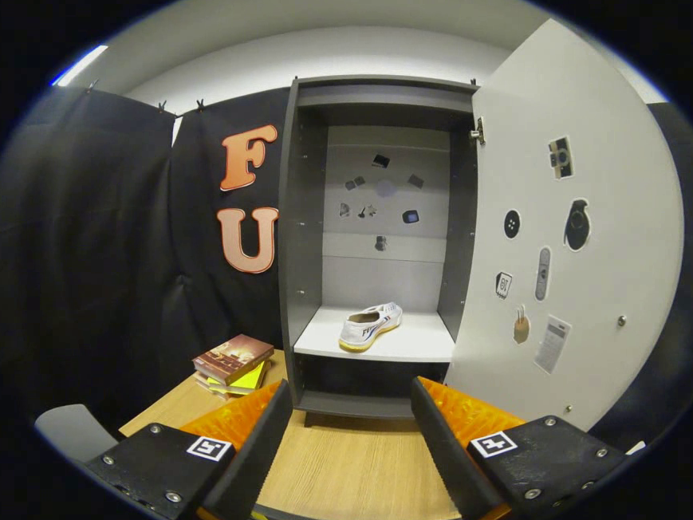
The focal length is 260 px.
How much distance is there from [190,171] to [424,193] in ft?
3.138

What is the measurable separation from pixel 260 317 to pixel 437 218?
0.792 meters

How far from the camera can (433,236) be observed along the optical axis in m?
0.704

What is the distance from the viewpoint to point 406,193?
696mm

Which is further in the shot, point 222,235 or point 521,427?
point 222,235

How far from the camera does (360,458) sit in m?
0.446

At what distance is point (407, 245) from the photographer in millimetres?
720

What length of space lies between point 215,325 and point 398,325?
33.31 inches

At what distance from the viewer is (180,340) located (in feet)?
3.148

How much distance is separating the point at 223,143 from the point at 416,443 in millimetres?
1360

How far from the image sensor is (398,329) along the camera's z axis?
589 mm

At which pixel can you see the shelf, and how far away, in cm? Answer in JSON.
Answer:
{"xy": [410, 340], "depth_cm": 53.3}

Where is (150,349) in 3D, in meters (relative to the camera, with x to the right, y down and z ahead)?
(-0.880, 0.435, 0.850)

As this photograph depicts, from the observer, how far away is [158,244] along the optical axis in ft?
3.037

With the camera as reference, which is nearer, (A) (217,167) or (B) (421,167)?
(B) (421,167)

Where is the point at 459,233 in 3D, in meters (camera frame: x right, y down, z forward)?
(0.258, -0.073, 0.558)

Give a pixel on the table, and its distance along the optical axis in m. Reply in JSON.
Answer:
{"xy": [346, 466], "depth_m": 0.418}

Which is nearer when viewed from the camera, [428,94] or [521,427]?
[521,427]

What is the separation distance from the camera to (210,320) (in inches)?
40.44
